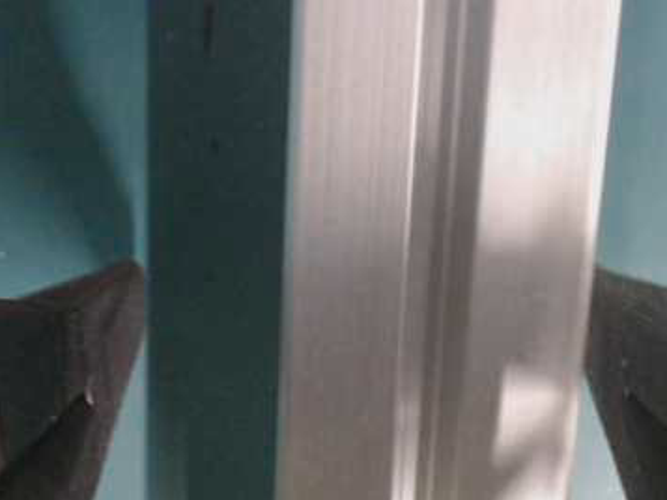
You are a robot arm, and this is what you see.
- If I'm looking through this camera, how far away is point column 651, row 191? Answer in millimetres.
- 163 millimetres
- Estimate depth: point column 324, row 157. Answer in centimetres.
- 9.6 centimetres
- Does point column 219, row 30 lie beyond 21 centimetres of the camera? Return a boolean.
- false
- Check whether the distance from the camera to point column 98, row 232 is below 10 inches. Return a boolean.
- true
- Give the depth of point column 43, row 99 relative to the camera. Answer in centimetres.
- 15.4 centimetres
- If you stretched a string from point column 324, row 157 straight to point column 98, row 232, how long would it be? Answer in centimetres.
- 7.0 centimetres
